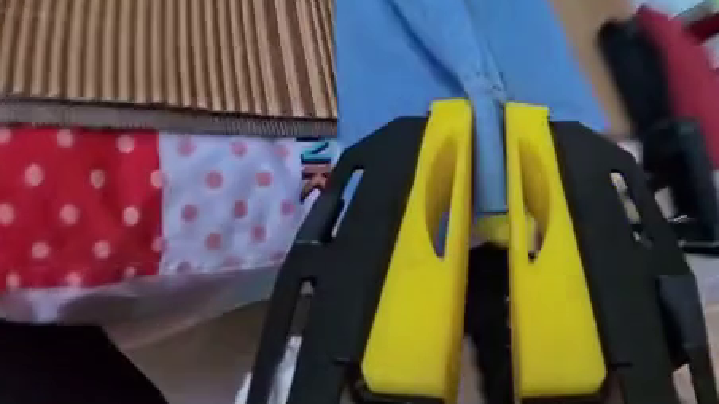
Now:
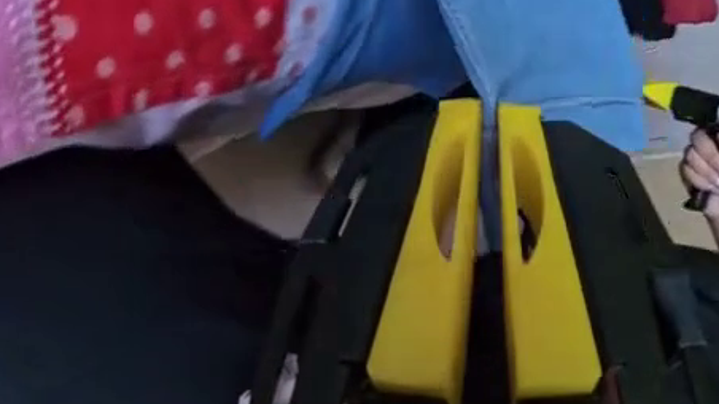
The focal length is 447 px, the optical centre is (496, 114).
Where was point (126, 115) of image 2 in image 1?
[4, 292]
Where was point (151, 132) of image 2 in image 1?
[42, 312]
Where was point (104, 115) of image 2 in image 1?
out of view
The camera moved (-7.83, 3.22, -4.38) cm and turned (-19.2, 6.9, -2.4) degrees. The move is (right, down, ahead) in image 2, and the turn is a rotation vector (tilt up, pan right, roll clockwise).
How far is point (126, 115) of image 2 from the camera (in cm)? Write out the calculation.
Same point in image 1: (4, 292)
Lens distortion: too large to triangulate
Depth ~ 14.7 cm
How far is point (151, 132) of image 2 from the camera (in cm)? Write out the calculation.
Same point in image 1: (42, 312)
Lens distortion: too large to triangulate
Depth ~ 16.9 cm
